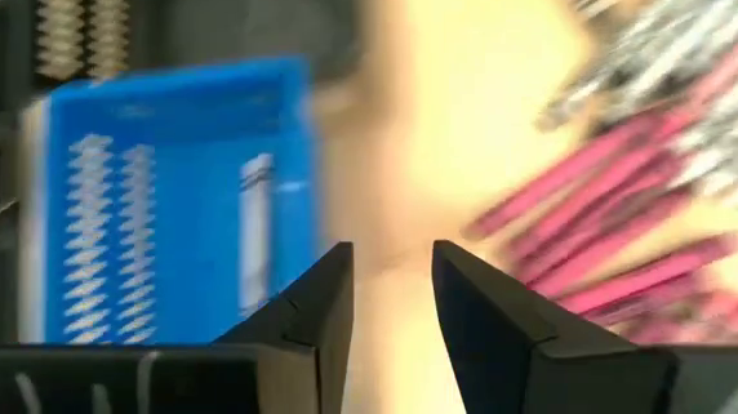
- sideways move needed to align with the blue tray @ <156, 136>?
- Left: 10.7 cm
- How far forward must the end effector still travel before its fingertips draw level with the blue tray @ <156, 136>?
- 9.9 cm
